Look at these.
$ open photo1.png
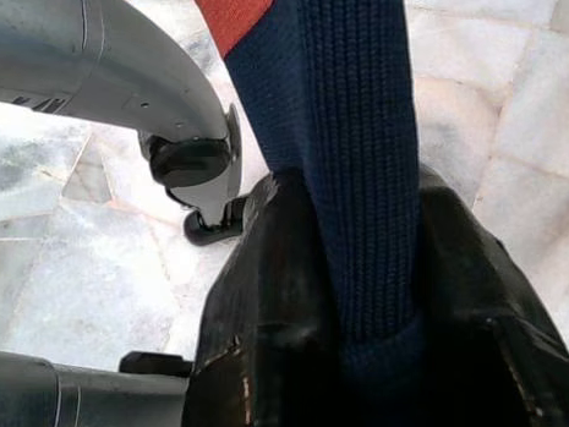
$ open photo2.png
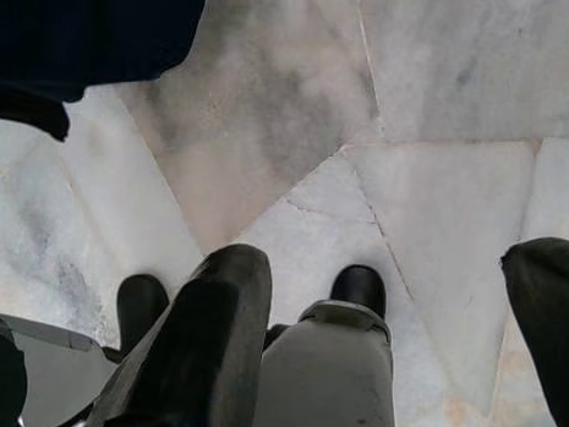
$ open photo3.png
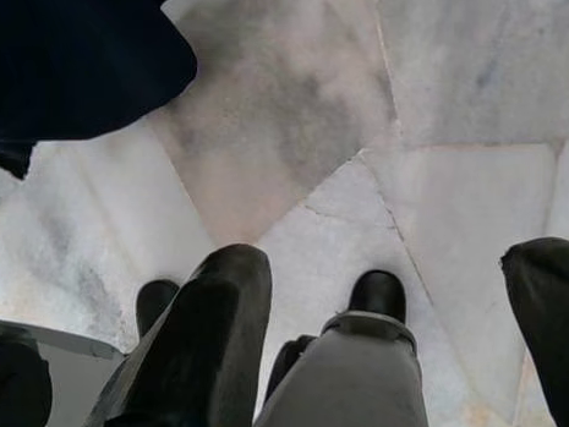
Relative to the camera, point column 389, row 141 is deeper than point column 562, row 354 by 0.535 metres.
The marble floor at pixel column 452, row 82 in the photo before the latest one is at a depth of 0.603 metres.
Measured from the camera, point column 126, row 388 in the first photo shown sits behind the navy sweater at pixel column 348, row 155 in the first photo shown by 0.294 metres.
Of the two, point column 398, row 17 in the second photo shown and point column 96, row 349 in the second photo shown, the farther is point column 398, row 17 in the second photo shown.
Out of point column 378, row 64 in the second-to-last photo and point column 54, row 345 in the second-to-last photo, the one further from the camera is point column 378, row 64 in the second-to-last photo.
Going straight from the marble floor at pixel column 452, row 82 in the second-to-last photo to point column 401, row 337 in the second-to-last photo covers 0.326 metres.
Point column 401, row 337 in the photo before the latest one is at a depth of 0.613 metres.
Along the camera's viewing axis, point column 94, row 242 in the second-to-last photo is 0.685 metres out.
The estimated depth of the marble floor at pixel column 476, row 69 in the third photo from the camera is 0.593 metres.
